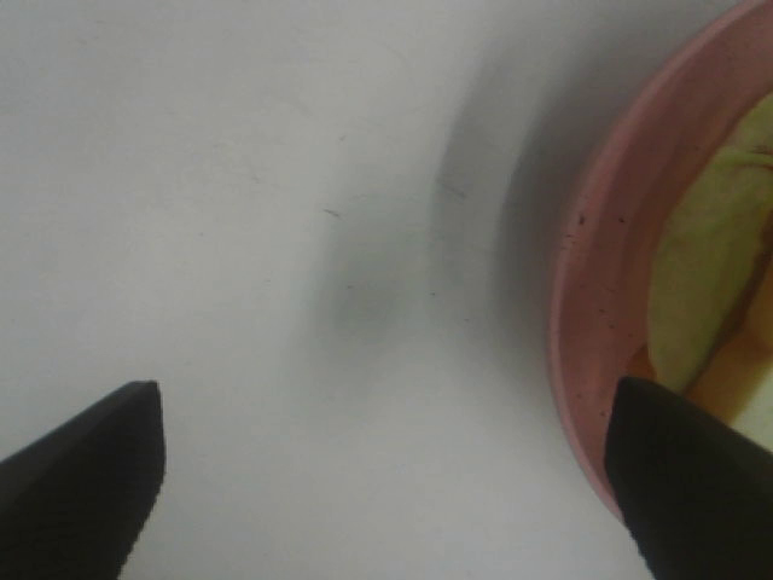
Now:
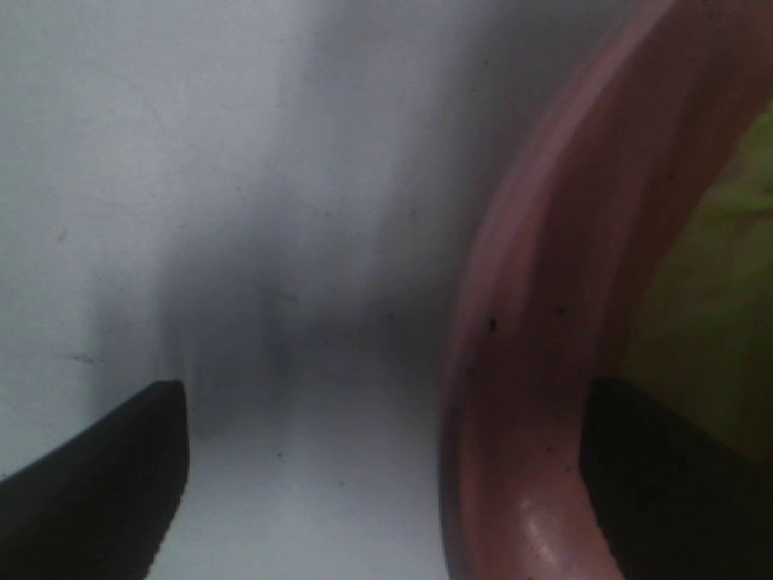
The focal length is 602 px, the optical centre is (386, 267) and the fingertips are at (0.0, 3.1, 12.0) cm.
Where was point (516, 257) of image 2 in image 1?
[601, 182]
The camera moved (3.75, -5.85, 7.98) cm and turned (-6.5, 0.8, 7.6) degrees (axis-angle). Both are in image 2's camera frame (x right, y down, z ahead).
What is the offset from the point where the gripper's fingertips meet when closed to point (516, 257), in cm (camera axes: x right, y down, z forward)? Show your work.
Same point in image 1: (601, 182)
Lens distortion: small
With the camera's turn undone = (601, 182) rotated by (6.5, -0.8, -7.6) degrees = (579, 84)
Shift in y = 84 - 257 = -173 px
Pixels from centre = 84 - 267 = -183 px
Depth = (focal length × move down - pixels from centre × move ahead) / shift = (602 × (-5.85) - (-183) × 7.98) / (-173) = (-3521.7 - (-1460.34)) / (-173) = -2061.36 / (-173) = 11.9 cm
Right of the camera = (x - centre x) × depth / focal length = (516 - 386) × 11.9 / 602 = 2.6 cm
Down from the camera = (y - centre y) × depth / focal length = (257 - 267) × 11.9 / 602 = -0.2 cm
Offset = (right, down, depth) - fingertips = (2.6, -0.2, 11.9) - (0.0, 3.1, 12.0) = (2.6, -3.3, -0.1) cm
Between the fingers? no
